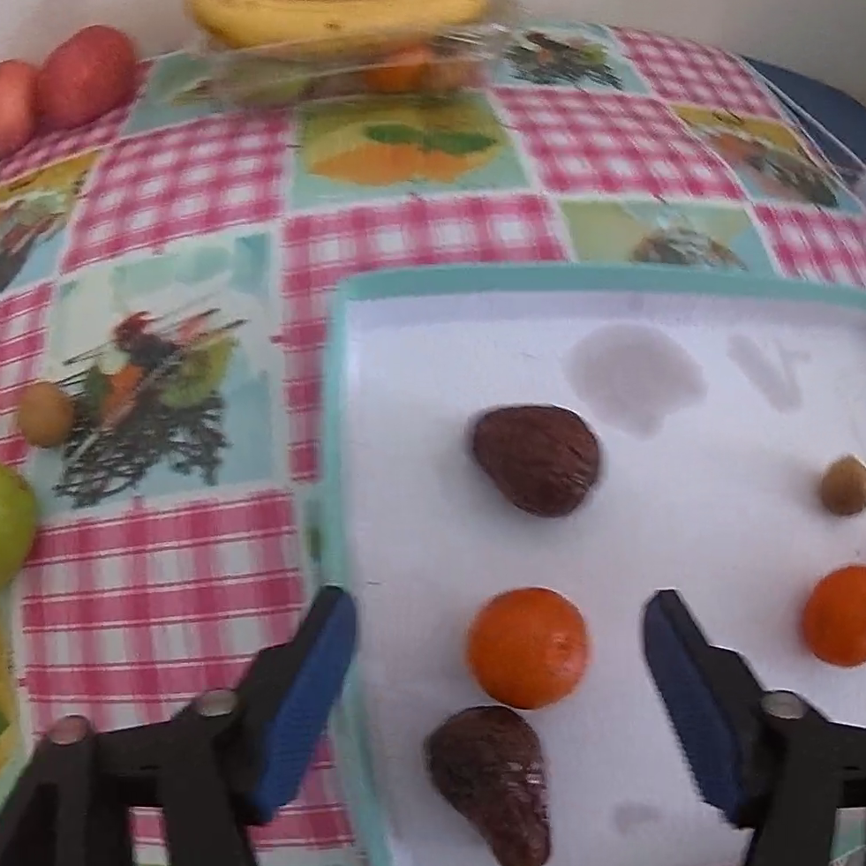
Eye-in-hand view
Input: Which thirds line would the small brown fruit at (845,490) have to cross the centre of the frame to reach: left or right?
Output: left
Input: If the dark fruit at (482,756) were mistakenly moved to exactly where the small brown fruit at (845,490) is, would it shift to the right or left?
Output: right
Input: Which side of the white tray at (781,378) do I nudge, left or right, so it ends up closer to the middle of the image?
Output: right
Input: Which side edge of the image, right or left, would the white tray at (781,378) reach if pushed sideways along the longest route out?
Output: left
